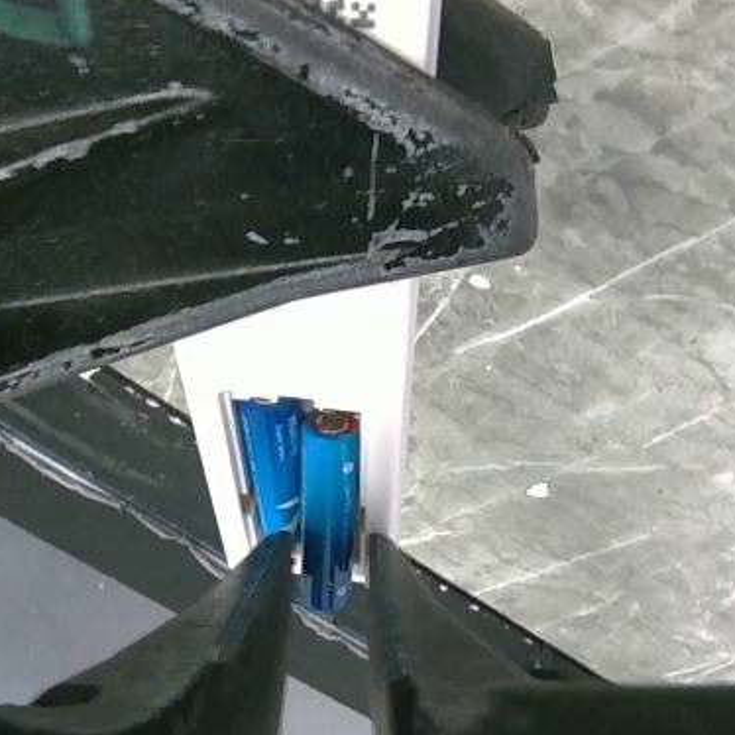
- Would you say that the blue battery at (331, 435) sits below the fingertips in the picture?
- No
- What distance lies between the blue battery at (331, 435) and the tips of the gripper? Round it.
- Approx. 0.03 meters
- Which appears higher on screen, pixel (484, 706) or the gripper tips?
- The gripper tips
